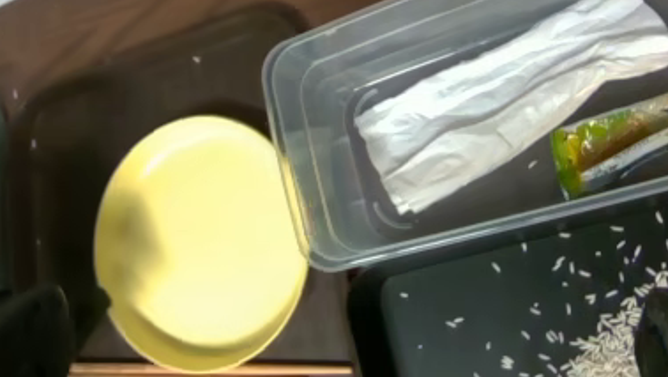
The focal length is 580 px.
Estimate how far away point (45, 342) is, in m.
0.088
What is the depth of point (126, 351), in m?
0.450
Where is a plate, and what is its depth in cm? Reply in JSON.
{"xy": [202, 245], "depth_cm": 44.0}
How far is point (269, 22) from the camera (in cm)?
45.2
